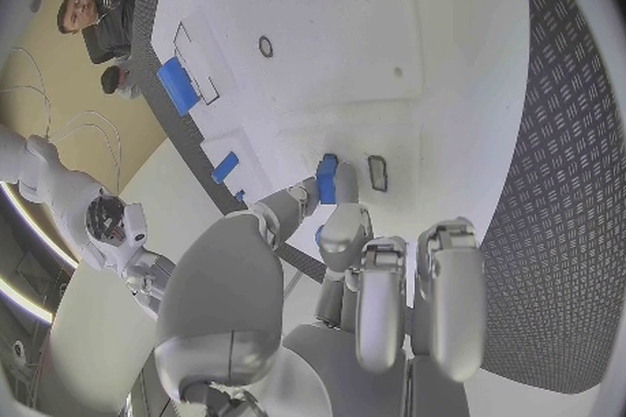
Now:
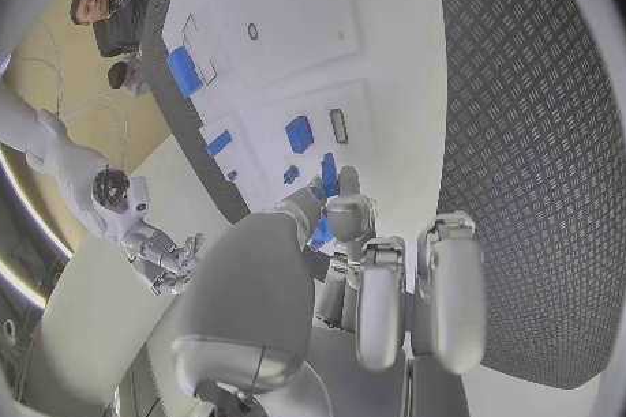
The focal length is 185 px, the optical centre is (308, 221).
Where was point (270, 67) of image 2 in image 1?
[290, 93]
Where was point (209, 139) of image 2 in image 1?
[213, 160]
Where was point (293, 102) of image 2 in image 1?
[319, 137]
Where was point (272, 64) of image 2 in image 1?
[292, 90]
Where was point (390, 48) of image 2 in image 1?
[456, 98]
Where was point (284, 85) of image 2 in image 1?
[308, 115]
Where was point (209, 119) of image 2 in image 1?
[211, 135]
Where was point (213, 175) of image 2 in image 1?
[217, 187]
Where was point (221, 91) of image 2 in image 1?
[224, 110]
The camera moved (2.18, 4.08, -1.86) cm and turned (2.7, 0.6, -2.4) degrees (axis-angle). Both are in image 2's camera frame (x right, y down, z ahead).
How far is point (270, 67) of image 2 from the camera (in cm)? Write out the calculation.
In image 1: (290, 93)
Lens distortion: too large to triangulate
Depth by eye ≈ 13.5 cm
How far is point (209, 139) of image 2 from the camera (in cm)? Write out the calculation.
In image 1: (213, 160)
Lens distortion: too large to triangulate
Depth by eye ≈ 29.2 cm
